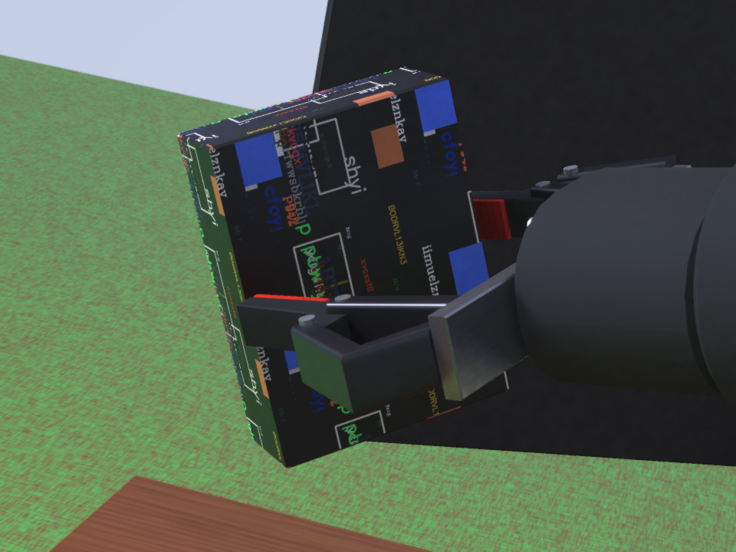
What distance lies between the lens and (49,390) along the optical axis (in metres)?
3.06

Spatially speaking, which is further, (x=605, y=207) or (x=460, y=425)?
(x=460, y=425)

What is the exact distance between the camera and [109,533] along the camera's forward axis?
1044mm

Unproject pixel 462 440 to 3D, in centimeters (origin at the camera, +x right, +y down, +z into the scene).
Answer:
(4.1, 7.0, 85.0)

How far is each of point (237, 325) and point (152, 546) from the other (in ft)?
1.55

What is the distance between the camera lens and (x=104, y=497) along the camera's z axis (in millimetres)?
2682

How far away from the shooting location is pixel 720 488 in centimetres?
316.1

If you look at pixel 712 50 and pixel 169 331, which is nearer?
pixel 712 50

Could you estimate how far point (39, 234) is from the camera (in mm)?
3932

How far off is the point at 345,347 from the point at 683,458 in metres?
0.42

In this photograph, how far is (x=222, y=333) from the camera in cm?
350.5

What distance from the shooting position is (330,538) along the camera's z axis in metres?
1.09

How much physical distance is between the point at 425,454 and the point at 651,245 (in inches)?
102.43

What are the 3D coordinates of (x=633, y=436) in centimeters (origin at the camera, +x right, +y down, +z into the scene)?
(11.7, 7.1, 87.3)

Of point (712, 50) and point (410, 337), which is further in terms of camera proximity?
point (712, 50)

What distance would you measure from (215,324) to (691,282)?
10.128 ft

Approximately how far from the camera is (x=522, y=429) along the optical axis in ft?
2.81

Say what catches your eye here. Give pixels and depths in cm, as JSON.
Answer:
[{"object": "box", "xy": [333, 232], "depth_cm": 57.6}]
